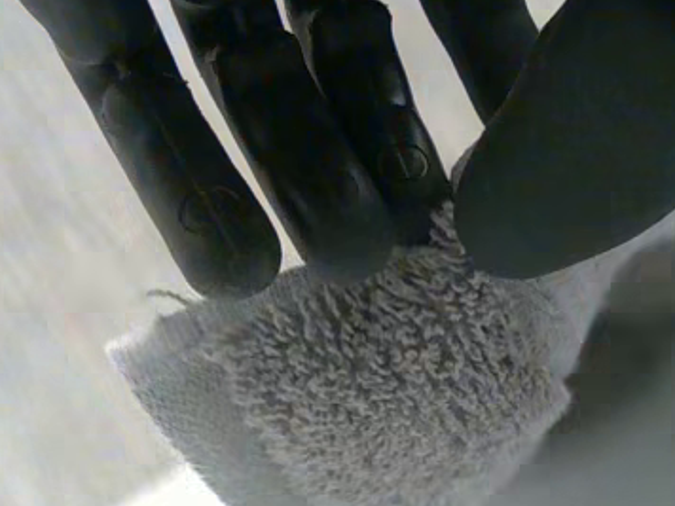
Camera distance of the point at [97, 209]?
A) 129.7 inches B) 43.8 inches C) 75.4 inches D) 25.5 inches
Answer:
D
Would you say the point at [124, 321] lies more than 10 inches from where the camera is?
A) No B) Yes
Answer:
B
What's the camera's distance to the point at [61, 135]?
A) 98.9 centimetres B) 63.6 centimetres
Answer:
B
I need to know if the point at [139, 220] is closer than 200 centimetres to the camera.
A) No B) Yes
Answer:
B
